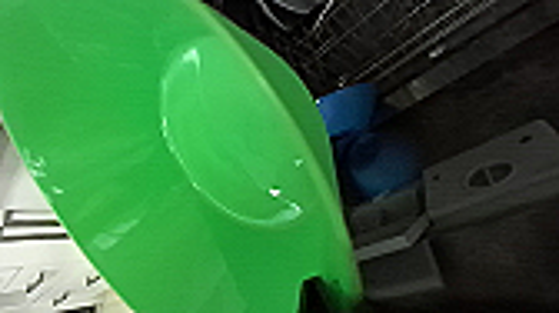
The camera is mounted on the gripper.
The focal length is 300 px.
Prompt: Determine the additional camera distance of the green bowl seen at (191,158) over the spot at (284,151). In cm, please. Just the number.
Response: 4.7

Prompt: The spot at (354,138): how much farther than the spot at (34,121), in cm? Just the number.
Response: 47.3

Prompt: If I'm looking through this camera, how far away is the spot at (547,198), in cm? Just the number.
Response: 20.3

